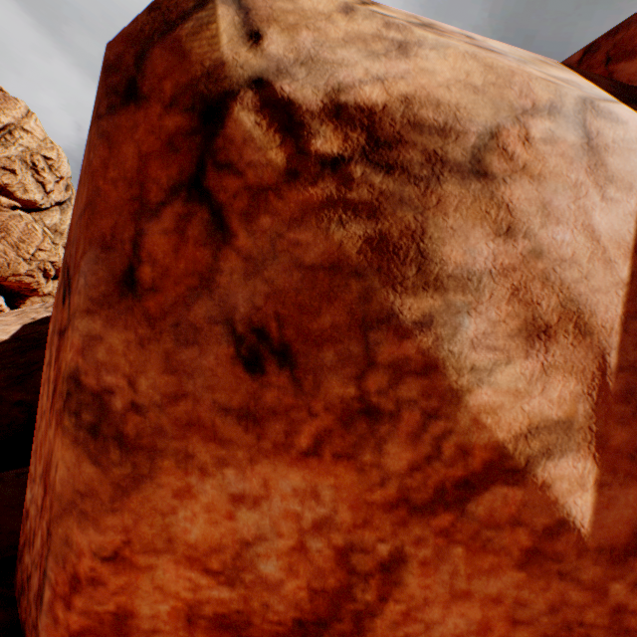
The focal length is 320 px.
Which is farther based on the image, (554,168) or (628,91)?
(628,91)

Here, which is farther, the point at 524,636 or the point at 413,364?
the point at 524,636

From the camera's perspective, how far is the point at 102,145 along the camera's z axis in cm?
233

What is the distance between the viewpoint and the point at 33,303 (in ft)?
150

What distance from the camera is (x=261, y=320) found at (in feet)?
6.72

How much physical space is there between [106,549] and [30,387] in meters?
10.8

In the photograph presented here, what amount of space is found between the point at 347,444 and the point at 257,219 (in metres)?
1.56

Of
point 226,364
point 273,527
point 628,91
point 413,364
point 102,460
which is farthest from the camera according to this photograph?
point 628,91

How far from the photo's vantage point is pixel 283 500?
7.29 feet

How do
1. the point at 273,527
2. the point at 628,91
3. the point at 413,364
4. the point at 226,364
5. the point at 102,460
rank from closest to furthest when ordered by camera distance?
the point at 413,364
the point at 226,364
the point at 273,527
the point at 102,460
the point at 628,91

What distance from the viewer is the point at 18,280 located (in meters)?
41.1

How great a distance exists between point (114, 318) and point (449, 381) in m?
2.35

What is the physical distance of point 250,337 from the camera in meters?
2.07

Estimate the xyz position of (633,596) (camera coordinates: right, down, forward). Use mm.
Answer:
(2028, 1791, 2051)

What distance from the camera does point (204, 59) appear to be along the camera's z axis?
2.01m

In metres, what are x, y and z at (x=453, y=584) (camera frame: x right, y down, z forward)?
(0.92, 1.81, 2.17)

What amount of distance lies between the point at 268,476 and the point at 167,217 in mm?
1874

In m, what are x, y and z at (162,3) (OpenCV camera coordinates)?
(-1.09, -2.21, 2.24)

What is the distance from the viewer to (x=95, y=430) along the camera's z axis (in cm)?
243

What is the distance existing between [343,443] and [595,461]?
5.42ft

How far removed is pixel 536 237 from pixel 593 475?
1606 mm

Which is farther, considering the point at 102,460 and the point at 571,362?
the point at 102,460

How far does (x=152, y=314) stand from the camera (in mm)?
2166
